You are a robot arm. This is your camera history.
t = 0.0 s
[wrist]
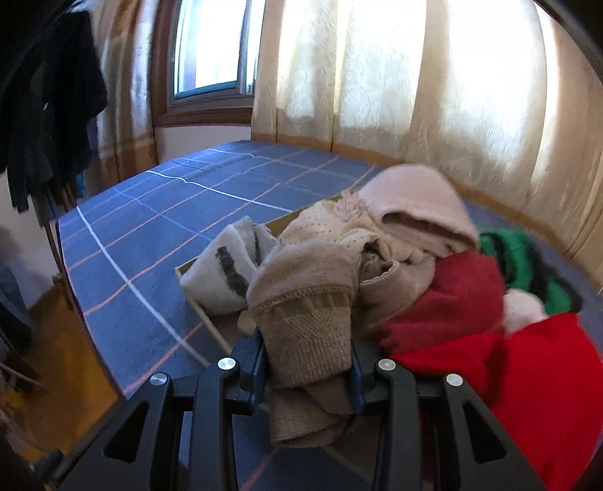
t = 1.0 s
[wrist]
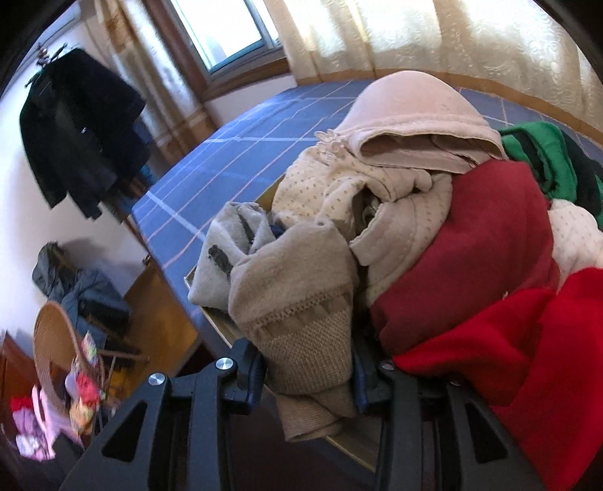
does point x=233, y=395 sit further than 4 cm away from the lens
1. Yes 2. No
1. Yes

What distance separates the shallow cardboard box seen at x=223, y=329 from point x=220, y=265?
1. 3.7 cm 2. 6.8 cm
1. 3.7 cm

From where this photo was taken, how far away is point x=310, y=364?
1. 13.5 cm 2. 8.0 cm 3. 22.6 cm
2. 8.0 cm

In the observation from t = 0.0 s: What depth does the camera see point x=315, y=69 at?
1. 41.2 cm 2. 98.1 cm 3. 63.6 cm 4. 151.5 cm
1. 41.2 cm

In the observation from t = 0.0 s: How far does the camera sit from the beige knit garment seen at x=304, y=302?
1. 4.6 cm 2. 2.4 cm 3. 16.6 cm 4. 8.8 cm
4. 8.8 cm

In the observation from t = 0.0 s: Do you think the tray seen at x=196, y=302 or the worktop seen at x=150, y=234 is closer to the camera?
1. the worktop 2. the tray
2. the tray

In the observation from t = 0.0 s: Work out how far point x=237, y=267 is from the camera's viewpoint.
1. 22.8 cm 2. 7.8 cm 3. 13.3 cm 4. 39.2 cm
3. 13.3 cm

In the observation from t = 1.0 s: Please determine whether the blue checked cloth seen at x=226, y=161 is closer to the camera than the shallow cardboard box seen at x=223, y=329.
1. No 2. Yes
1. No

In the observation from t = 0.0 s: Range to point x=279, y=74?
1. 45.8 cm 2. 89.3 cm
1. 45.8 cm

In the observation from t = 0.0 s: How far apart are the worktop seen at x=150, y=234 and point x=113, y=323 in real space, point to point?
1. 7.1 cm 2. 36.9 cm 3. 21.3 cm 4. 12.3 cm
4. 12.3 cm

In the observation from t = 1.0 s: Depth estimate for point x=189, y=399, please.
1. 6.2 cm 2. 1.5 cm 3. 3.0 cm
1. 6.2 cm

